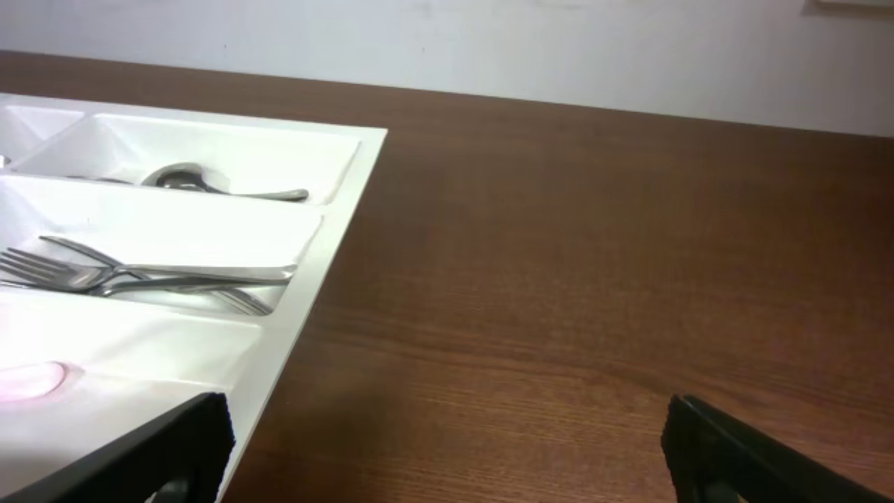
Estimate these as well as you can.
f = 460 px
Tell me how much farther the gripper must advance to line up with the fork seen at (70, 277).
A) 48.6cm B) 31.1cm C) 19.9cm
C
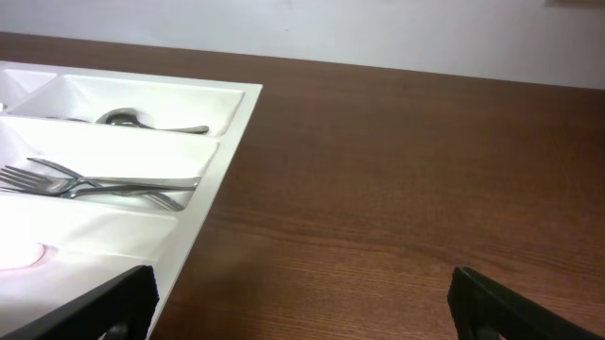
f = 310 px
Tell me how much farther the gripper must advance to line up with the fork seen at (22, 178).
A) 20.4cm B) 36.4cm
A
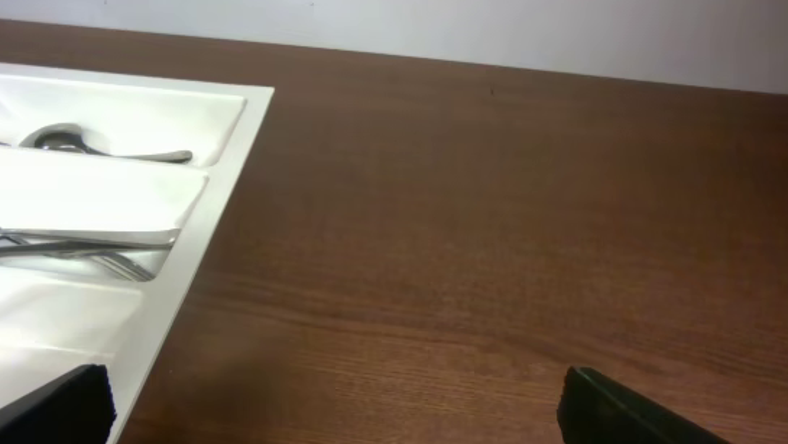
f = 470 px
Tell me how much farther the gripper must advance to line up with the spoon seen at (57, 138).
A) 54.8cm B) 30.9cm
B
